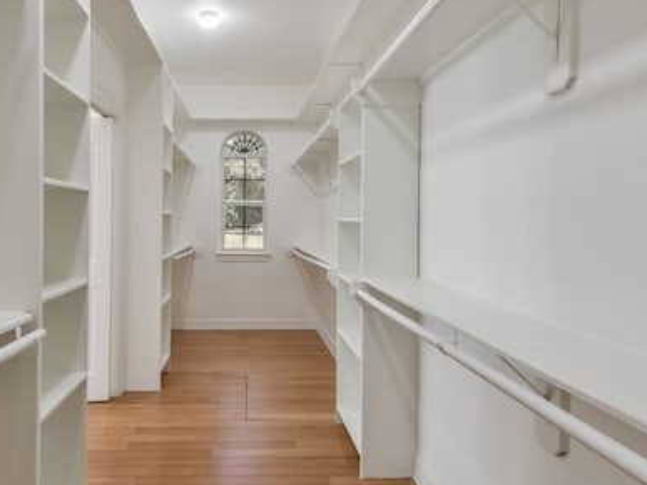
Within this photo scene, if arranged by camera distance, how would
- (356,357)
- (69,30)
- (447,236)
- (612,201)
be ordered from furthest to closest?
1. (356,357)
2. (447,236)
3. (69,30)
4. (612,201)

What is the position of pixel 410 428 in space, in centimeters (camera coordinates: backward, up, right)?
(-251, -89, 40)

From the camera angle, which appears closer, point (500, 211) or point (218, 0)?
point (500, 211)

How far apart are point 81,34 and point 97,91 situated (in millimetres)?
1068

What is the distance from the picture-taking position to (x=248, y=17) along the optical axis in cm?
358

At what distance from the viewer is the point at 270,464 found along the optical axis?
2532 millimetres

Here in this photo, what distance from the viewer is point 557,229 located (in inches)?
56.7

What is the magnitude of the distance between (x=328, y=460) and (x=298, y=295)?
3.09 metres

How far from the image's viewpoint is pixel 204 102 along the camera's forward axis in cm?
506

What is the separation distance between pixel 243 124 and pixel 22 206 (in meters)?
4.31

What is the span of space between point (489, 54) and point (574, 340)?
1.03 m

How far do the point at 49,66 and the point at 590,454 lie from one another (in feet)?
6.65

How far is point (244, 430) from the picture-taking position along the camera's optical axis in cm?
290

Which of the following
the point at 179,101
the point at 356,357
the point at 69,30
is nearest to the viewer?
the point at 69,30

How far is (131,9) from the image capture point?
90.5 inches

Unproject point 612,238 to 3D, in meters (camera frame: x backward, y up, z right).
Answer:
(-1.24, 0.01, 0.65)

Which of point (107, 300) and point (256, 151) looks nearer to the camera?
point (107, 300)

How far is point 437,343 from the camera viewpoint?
1450 millimetres

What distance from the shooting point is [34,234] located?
1279 millimetres

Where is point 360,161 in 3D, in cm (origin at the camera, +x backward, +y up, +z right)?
(-275, 45, 19)

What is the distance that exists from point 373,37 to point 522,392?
7.87ft

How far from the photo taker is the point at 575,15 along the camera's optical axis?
1.34 m

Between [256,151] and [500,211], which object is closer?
[500,211]
